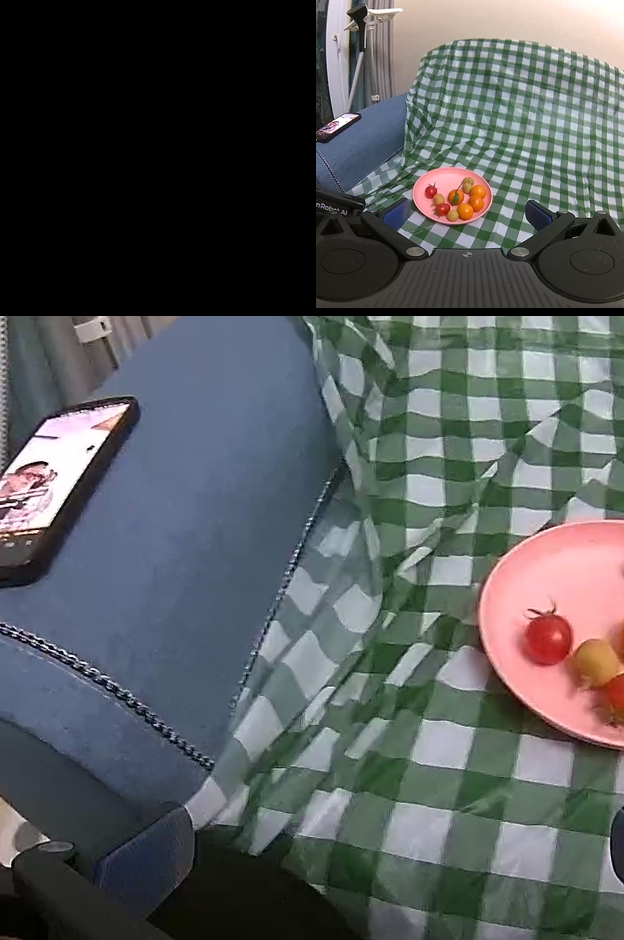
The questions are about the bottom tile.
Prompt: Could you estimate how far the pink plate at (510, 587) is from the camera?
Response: 42.3cm.

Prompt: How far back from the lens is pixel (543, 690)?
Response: 37.3cm.

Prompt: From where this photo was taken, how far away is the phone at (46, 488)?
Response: 33.5cm.

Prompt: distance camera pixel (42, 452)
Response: 36.6cm.

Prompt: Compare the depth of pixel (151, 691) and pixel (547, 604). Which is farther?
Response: Pixel (547, 604).

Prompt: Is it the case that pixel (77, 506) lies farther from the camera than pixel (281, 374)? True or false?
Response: False.

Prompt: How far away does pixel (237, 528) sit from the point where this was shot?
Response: 38.3cm.

